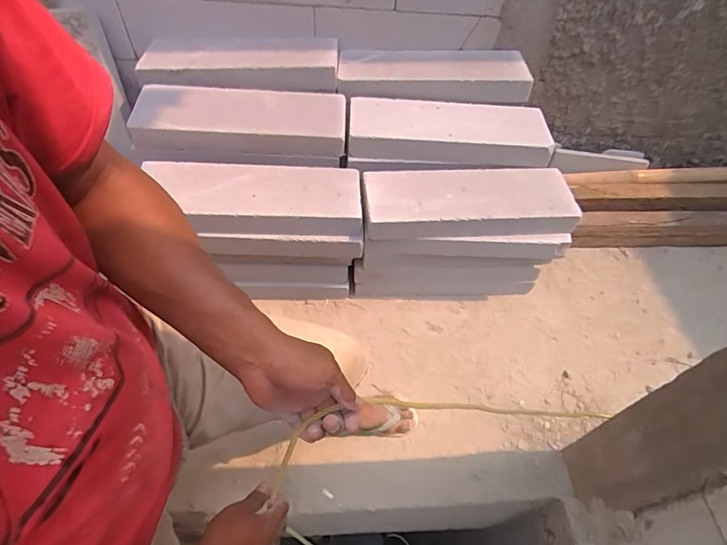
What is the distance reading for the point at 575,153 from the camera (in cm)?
168.1

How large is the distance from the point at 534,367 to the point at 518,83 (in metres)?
0.874

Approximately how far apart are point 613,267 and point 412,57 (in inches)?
40.51

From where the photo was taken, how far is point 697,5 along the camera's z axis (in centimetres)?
145.8

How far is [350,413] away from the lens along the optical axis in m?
0.471

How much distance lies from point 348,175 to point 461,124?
36.9 cm

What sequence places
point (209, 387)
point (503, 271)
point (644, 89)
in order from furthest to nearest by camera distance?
point (644, 89)
point (503, 271)
point (209, 387)

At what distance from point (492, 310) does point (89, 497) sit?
4.169 ft

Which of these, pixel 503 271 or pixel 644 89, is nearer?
pixel 503 271

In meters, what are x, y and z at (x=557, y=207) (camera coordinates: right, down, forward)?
(0.545, -0.180, 1.200)

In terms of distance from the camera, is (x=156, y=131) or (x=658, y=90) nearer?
(x=156, y=131)

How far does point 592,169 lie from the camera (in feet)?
5.551

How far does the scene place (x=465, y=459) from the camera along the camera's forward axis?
114.0 centimetres

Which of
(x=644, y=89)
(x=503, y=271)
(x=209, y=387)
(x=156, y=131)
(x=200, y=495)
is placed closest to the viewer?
(x=209, y=387)

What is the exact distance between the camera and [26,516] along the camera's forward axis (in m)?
0.275

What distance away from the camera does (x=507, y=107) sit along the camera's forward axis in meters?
1.364

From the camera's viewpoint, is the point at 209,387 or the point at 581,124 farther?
the point at 581,124

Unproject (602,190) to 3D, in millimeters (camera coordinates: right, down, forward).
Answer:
(903, -310, 1615)

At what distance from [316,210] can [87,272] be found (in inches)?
31.87

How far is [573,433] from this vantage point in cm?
118.4

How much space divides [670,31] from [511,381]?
1330mm

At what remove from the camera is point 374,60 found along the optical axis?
1409mm

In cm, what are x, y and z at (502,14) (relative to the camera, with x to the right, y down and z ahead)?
(45.2, -83.8, 139.2)
